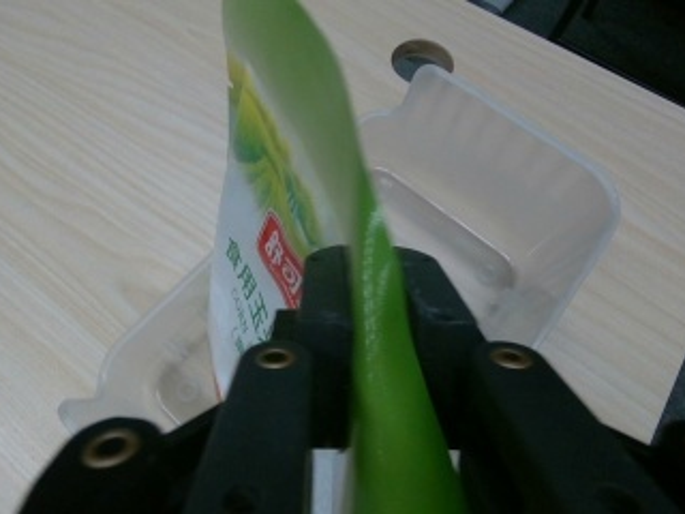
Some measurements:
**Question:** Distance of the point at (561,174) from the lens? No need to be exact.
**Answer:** 9 inches

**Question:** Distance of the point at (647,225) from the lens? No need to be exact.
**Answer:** 13 inches

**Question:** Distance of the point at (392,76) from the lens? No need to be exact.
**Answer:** 14 inches

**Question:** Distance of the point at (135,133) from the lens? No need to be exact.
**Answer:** 13 inches

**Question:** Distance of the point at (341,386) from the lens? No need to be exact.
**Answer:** 3 inches

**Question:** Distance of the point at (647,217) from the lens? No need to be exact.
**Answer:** 13 inches

